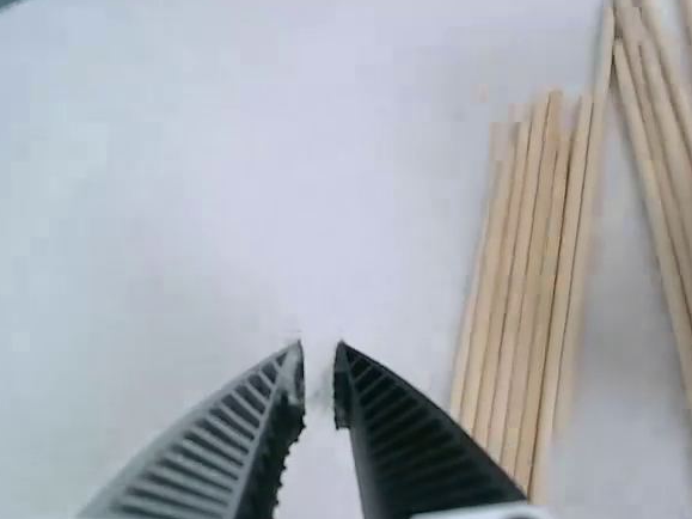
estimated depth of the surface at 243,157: 308 mm.
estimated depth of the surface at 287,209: 289 mm.
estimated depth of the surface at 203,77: 333 mm.
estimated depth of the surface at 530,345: 228 mm.
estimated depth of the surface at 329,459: 247 mm.
